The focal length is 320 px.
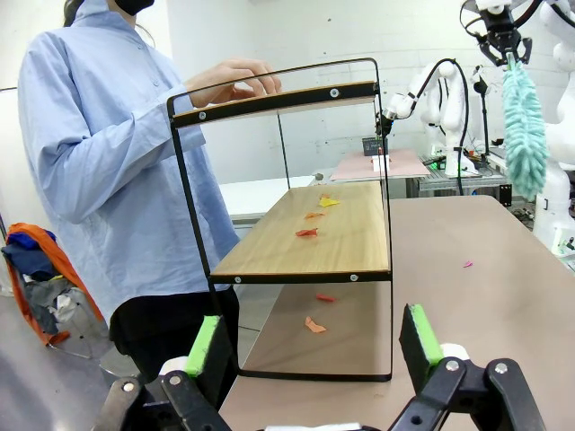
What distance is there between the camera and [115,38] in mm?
454

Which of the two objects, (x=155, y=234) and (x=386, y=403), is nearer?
(x=386, y=403)

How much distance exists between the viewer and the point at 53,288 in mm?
1510

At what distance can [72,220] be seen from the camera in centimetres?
39.3

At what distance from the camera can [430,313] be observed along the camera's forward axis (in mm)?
477

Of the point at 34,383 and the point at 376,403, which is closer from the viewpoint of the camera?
the point at 376,403

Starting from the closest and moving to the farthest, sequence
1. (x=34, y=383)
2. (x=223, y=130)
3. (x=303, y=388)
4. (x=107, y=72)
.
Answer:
(x=303, y=388)
(x=107, y=72)
(x=34, y=383)
(x=223, y=130)

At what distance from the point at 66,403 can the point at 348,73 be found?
3610mm

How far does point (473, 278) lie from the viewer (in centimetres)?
54.2

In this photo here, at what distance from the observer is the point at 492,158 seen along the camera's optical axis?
192.3 cm

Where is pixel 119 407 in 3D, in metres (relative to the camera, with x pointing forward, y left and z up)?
(0.079, 0.053, -0.054)

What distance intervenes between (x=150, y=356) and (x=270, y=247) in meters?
0.349

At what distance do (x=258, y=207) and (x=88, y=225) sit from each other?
779 mm

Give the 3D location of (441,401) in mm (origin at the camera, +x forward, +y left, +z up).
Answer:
(78, -43, -49)

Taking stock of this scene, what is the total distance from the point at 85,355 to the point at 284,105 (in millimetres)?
2088

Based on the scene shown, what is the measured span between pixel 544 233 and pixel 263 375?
2.982 feet

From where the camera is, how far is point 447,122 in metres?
1.683

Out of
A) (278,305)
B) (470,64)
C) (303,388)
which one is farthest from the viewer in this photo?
(470,64)

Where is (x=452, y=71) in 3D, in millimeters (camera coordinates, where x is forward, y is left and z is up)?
(1544, -906, 918)

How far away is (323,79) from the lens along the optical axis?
3.129m

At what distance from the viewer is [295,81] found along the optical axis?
3189 mm

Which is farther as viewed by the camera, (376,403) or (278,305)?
(278,305)

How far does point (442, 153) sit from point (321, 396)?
2298 millimetres
